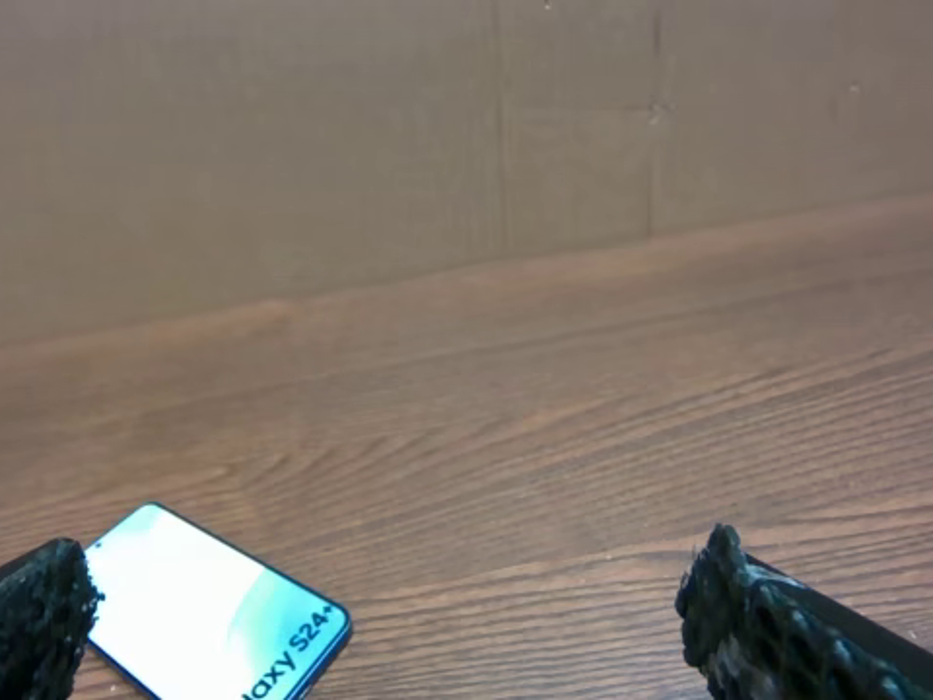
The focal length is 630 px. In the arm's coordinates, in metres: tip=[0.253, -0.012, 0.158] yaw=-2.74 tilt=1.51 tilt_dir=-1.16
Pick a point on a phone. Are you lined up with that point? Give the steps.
Phone: pixel (214, 629)
Going straight down, the gripper lands: below the image
Gap right in the image ≈ -0.104 m
Gap up in the image ≈ 0.119 m
Image right, in the arm's axes = (cos(yaw), sin(yaw)) = (cos(-2.74), sin(-2.74)) = (-0.920, -0.391)
Image up, in the arm's axes = (-sin(yaw), cos(yaw)) = (0.391, -0.920)
Move = gap right · image right + gap up · image up = -0.104 · (-0.920, -0.391) + 0.119 · (0.391, -0.920) = (0.142, -0.069) m
Target = tip + move = (0.253, -0.012) + (0.142, -0.069) = (0.395, -0.081) m
Length of the move = √(0.142² + (-0.069)²) = 0.158 m
Lined up (within 0.02 m)? 0.158 ≥ 0.02, so no
